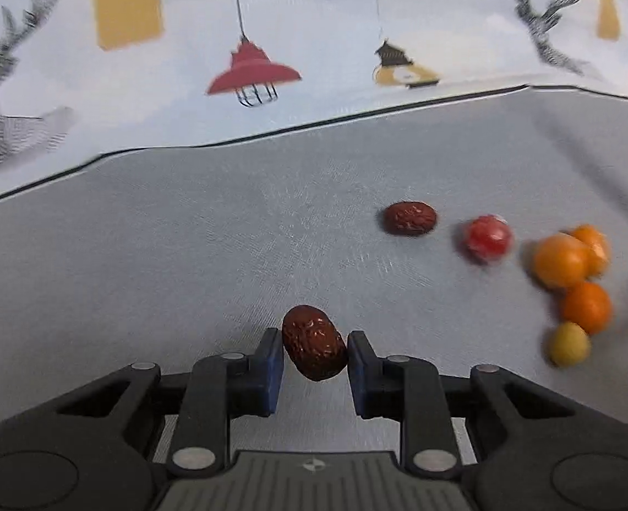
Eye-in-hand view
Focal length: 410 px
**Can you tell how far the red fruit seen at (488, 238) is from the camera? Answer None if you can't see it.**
24.0 centimetres.

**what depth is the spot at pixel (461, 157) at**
29.6 centimetres.

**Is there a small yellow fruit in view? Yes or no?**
Yes.

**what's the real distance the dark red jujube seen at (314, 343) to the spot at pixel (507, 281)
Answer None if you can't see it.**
16.3 centimetres.

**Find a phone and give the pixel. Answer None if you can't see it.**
None

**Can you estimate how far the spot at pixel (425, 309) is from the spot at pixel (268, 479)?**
18.9 centimetres.

